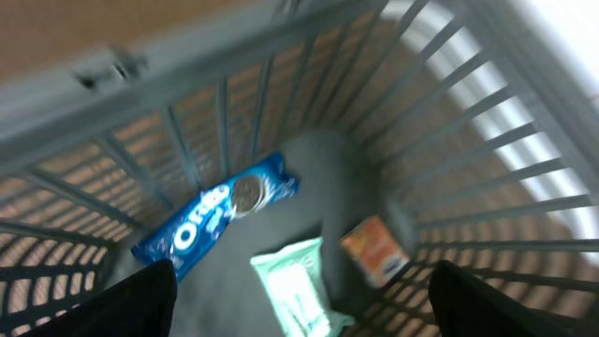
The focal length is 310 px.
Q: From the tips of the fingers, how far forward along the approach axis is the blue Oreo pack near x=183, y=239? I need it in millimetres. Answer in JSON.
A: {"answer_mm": 201}
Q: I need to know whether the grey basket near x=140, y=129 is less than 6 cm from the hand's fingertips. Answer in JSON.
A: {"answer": false}
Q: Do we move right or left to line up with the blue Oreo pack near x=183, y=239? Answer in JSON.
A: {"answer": "left"}
